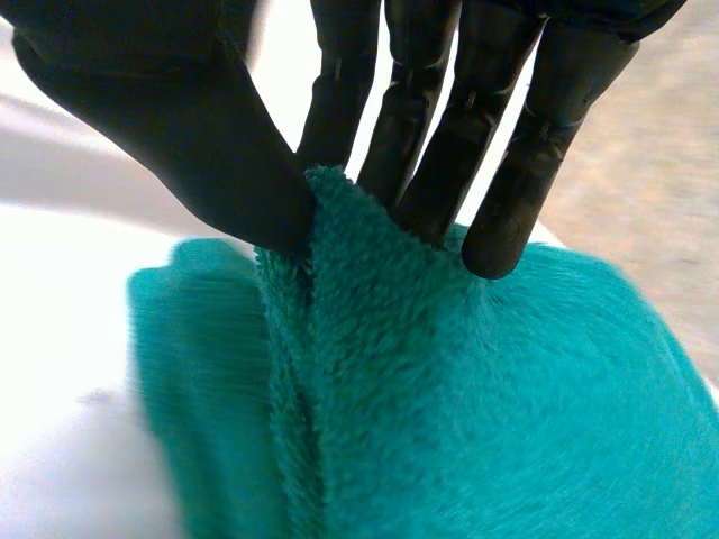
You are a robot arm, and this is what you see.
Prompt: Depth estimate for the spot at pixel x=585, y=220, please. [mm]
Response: About 707 millimeters

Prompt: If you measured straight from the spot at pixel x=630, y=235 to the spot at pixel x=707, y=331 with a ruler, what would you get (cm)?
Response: About 16.4 centimeters

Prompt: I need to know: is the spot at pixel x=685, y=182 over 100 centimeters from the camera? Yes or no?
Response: No

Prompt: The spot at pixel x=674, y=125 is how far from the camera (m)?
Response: About 0.627 meters

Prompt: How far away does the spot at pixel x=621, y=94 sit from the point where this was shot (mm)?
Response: About 694 millimeters

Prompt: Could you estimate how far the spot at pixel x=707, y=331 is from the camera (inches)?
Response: About 22.0 inches

